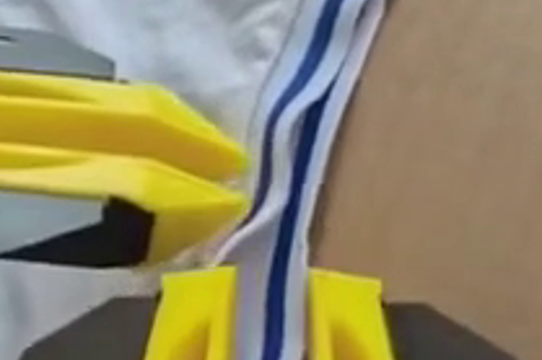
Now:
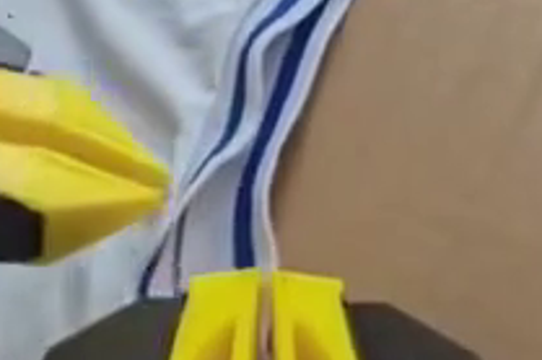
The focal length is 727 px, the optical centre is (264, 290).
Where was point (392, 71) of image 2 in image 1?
[410, 136]
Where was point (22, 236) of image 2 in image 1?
moved
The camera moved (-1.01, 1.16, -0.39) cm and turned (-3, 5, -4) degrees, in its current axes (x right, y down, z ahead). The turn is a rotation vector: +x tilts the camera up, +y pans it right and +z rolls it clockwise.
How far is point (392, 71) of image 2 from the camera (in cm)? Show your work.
In image 1: (410, 136)
Lens distortion: too large to triangulate
Depth by eye ~ 19.6 cm
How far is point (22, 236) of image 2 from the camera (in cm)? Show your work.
In image 1: it moved, so can't triangulate
Depth by eye ~ 14.0 cm
